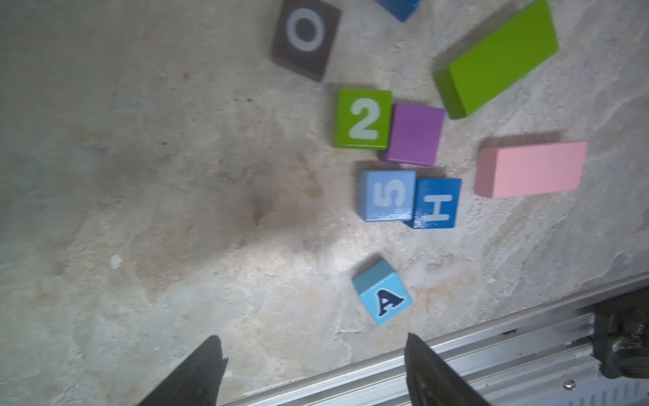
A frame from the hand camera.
**how much distance between gripper fingers and the cube seen at (x=382, y=296)
Roughly is fine.**
Approximately 7 cm.

